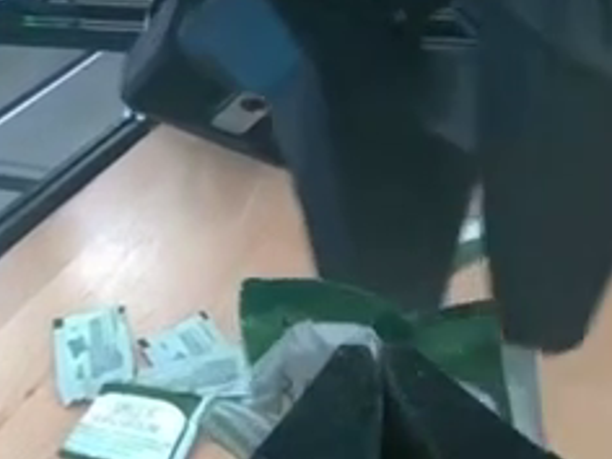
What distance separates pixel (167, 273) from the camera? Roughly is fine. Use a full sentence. Seen from the camera, pixel (167, 273) lies at a depth of 0.43 m.
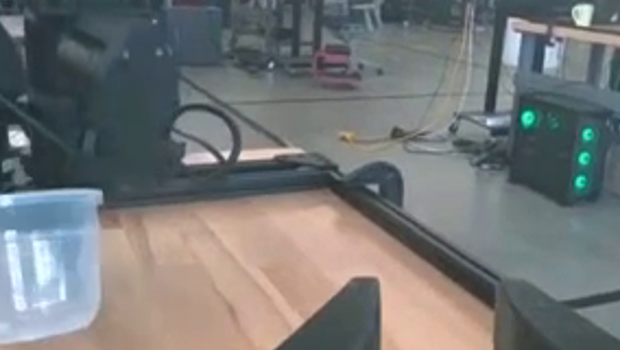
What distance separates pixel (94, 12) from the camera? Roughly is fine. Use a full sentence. Seen from the camera, pixel (94, 12) lies at a depth of 0.48 m.
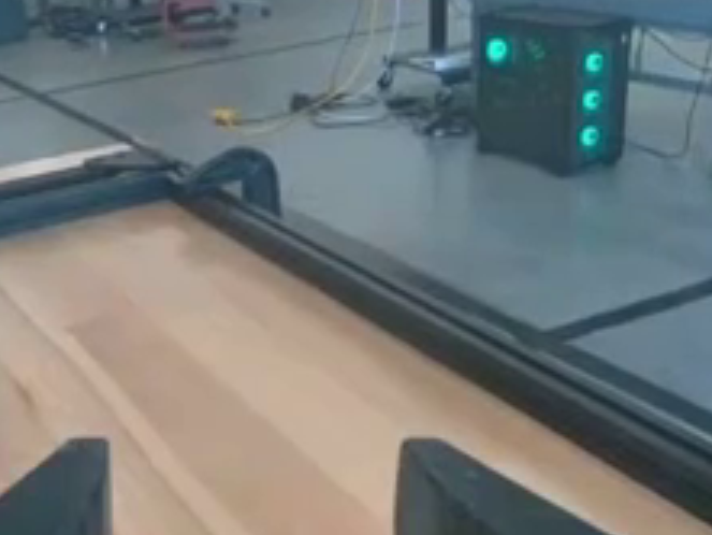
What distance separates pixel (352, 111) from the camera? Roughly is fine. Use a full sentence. Seen from the camera, pixel (352, 111) lies at a depth of 4.15 m.
